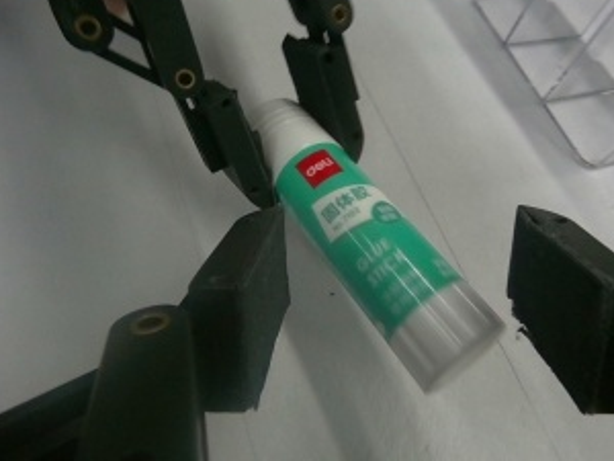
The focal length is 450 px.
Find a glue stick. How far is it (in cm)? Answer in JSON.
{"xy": [436, 322], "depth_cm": 10.1}
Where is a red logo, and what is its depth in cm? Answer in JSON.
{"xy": [320, 169], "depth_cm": 12.5}
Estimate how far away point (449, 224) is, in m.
0.183
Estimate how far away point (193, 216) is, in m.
0.163
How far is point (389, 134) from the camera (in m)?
0.200
